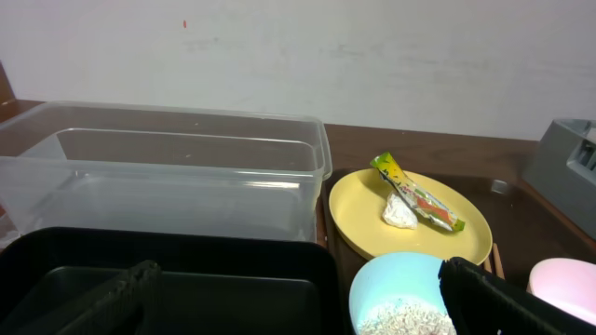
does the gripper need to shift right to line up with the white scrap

Yep.

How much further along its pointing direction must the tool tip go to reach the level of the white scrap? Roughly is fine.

Approximately 224 mm.

